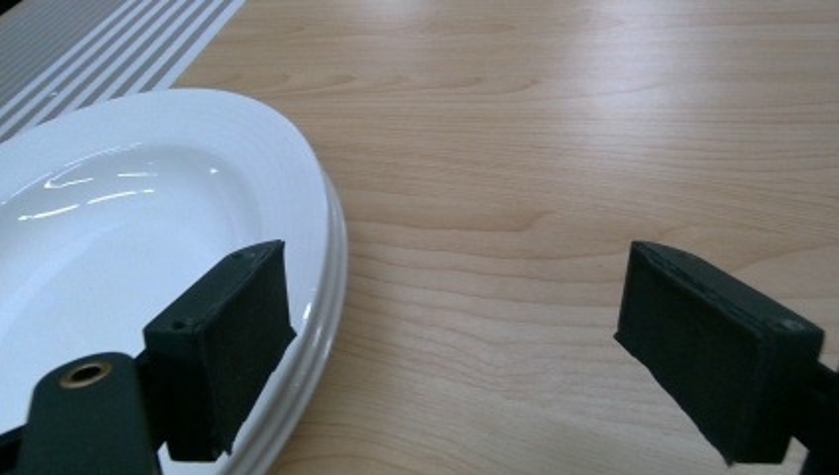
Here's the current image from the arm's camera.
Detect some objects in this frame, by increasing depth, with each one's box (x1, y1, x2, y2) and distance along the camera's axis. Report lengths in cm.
white plate: [0, 89, 346, 473]; 20.1 cm
striped placemat: [0, 0, 243, 141]; 38.6 cm

